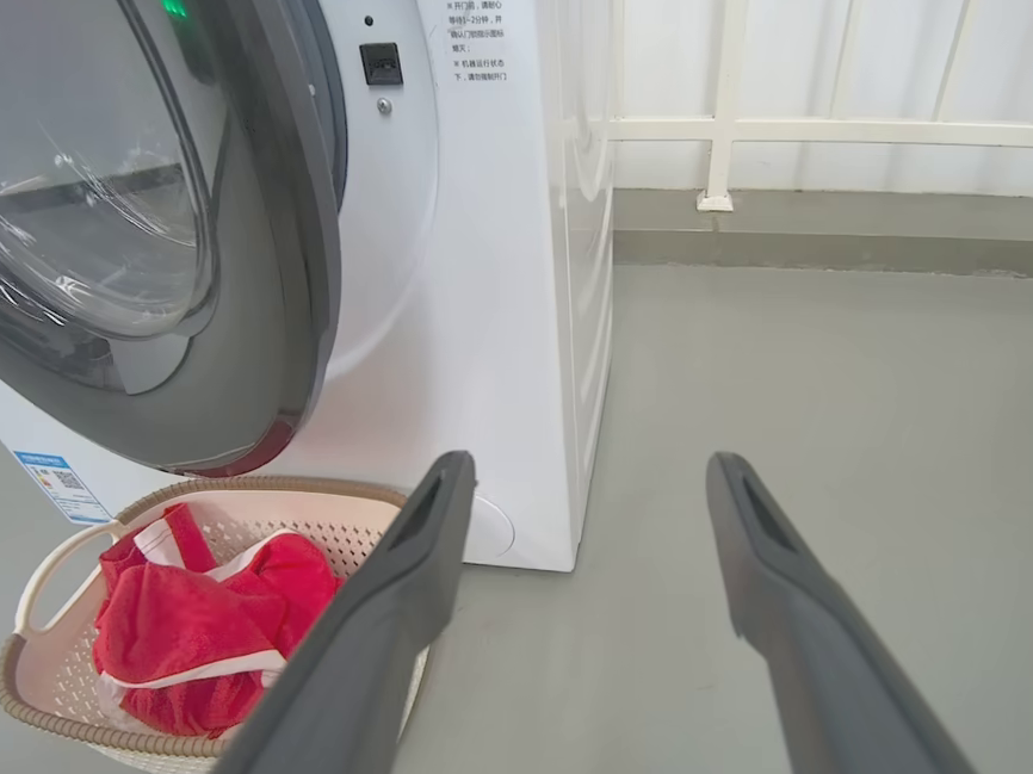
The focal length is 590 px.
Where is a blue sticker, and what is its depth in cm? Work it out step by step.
Pixel: (49, 468)
Edges: (36, 453), (94, 524)
Size in the image = sqrt((94 - 36)^2 + (524 - 453)^2) = 92 px
Physical size: about 10.5 cm
Depth = focal length * physical size / size in the image = 590 * 10.5 / 92 = 67.3 cm
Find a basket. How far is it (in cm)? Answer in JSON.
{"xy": [340, 513], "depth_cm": 55.2}
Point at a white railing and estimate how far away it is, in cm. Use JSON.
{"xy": [722, 128], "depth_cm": 114.9}
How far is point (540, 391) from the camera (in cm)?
45.1
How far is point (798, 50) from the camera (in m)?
1.130
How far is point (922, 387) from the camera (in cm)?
85.0
